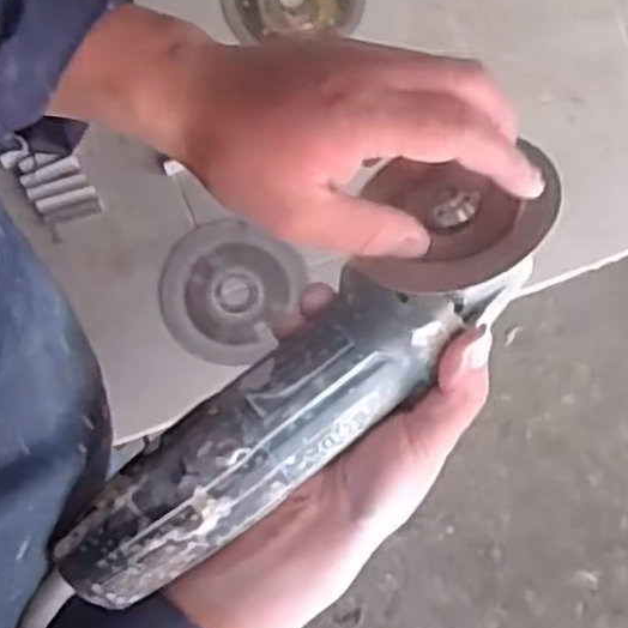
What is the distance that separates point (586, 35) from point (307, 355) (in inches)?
14.83

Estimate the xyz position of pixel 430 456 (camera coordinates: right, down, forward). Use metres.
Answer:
(0.054, 0.066, 0.440)

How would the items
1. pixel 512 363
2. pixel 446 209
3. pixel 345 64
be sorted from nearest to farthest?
pixel 345 64, pixel 446 209, pixel 512 363

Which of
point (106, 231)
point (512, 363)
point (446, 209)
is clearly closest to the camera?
point (446, 209)

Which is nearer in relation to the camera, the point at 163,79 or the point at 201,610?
the point at 163,79

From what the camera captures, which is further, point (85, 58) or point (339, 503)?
point (339, 503)

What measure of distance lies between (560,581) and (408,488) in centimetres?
118.8

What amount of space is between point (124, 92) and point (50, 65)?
1.31 inches

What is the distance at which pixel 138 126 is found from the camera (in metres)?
0.41

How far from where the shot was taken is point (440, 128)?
378 mm

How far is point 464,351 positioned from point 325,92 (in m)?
0.13

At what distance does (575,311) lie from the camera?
5.269 ft

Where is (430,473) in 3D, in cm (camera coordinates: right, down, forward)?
(5.5, 7.5, 44.3)

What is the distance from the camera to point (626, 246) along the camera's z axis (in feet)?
2.15

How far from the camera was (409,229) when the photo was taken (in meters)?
0.41

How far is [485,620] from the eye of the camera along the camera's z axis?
149.3 cm

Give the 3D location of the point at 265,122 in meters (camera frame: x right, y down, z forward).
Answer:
(-0.020, -0.078, 0.383)

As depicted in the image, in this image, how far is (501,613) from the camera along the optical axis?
154.4cm

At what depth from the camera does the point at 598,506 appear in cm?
150.3

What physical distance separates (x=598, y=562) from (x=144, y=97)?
4.364 ft

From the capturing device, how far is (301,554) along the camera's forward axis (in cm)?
45.0

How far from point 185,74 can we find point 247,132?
0.04 metres
